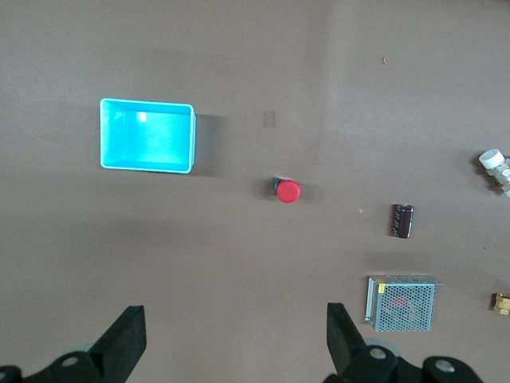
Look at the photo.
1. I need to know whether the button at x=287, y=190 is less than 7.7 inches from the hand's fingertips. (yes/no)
no
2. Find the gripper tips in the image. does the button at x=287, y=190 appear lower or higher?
higher
